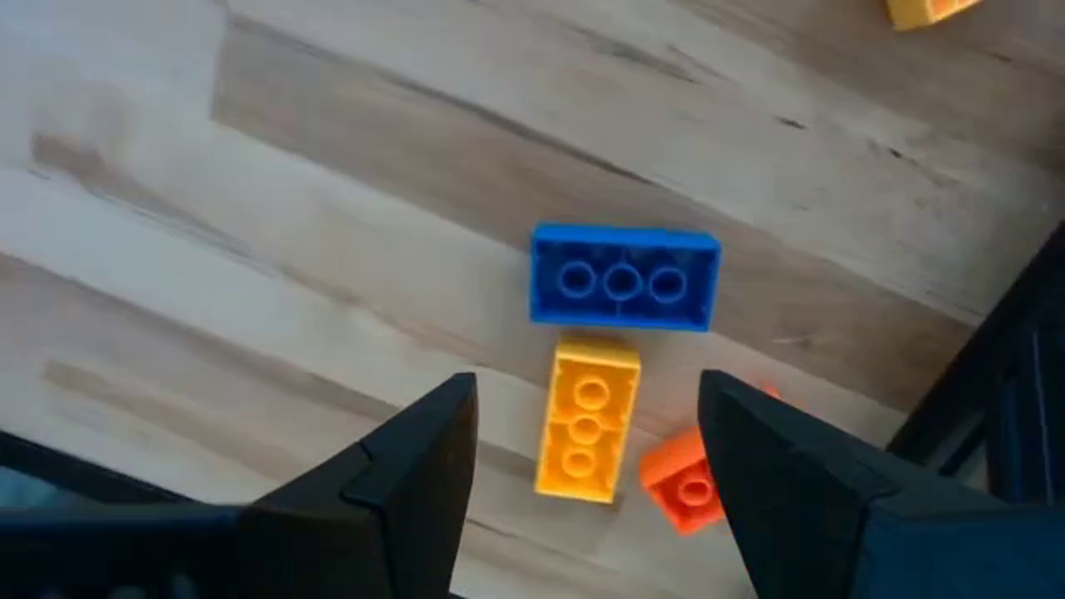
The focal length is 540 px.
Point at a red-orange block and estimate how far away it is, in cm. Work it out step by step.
Position in the image: (686, 480)
Endpoints: (665, 440), (692, 532)
Apparent size = sqrt((692 - 665)^2 + (532 - 440)^2) = 96 px
True size: about 4.0 cm
Distance = focal length * true size / apparent size = 540 * 4.0 / 96 = 22.5 cm
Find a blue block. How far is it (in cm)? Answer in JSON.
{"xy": [624, 280], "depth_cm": 18.7}
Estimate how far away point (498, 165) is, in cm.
20.2
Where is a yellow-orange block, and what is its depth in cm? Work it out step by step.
Position in the image: (586, 420)
Endpoints: (576, 498), (600, 336)
Apparent size = sqrt((600 - 576)^2 + (498 - 336)^2) = 164 px
True size: about 6.7 cm
Distance = focal length * true size / apparent size = 540 * 6.7 / 164 = 22.1 cm
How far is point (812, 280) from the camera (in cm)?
20.7
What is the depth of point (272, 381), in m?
0.24
